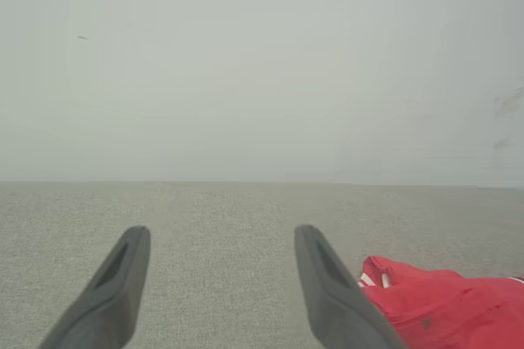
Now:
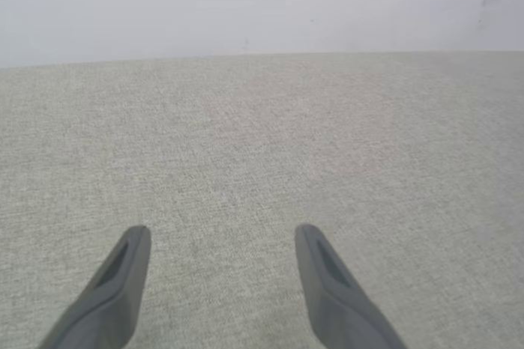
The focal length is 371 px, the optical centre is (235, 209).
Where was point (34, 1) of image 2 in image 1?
[144, 135]
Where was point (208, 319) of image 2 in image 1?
[234, 334]
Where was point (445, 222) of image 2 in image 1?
hidden
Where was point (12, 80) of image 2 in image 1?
[132, 191]
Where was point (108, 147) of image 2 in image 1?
[188, 239]
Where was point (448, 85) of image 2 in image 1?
[428, 215]
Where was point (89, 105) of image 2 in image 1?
[178, 211]
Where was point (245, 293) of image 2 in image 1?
[256, 324]
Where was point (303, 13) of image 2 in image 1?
[336, 150]
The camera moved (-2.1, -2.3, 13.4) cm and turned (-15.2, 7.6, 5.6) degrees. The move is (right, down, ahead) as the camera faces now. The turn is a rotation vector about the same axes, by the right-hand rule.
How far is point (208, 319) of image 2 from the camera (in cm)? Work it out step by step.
In image 1: (234, 334)
Lens distortion: small
Corrected for the turn = (234, 334) rotated by (15.2, -7.6, -5.6) degrees = (193, 234)
Parallax in y = 234 − 319 = -85 px
Pixels from centre = 234 − 209 = 25 px
Depth = (focal length × move down − pixels from centre × move ahead) ÷ parallax = (371 × (-2.3) − 25 × 13.4) ÷ (-85) = (-853.3 − 335) ÷ (-85) = -1188.3 ÷ (-85) = 14.0 cm
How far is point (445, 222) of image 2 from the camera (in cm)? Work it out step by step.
In image 1: hidden, so can't triangulate
Depth ≈ 19.2 cm
